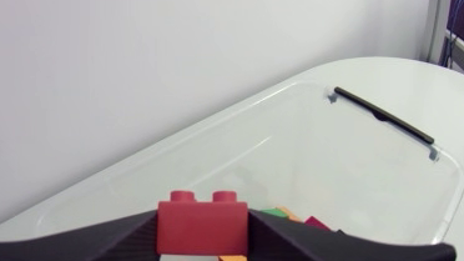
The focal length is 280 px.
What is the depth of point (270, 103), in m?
0.248
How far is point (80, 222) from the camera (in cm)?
18.6
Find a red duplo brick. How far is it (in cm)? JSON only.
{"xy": [202, 227], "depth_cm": 9.6}
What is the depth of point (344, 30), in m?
0.699
